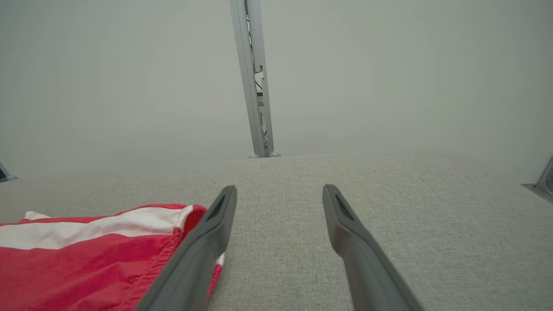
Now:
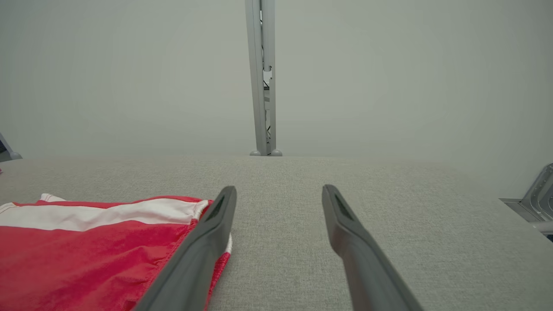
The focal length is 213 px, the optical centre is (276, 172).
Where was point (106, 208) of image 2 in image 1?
[88, 222]
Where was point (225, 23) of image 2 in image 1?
[211, 25]
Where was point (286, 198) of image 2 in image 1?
[283, 199]
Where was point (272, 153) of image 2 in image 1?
[270, 155]
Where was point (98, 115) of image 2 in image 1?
[91, 131]
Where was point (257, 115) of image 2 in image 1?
[252, 118]
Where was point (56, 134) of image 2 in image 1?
[51, 153]
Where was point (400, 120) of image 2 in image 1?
[401, 111]
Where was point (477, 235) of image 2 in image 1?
[502, 224]
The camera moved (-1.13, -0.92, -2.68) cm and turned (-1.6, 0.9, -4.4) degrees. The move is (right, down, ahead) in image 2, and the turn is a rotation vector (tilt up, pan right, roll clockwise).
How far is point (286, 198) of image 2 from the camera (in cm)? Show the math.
Match in image 1: (283, 199)
Lens distortion: small
With the camera's turn undone = (283, 199) rotated by (1.6, -0.9, 4.4) degrees = (278, 193)
Disparity in x = 278 − 286 = -8 px, too small to triangulate
Depth ≈ 29.8 cm
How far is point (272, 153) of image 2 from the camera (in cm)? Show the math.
Match in image 1: (270, 155)
Lens distortion: small
With the camera's turn undone = (270, 155) rotated by (1.6, -0.9, 4.4) degrees = (268, 148)
Disparity in y = 148 − 153 = -5 px, too small to triangulate
Depth ≈ 74.7 cm
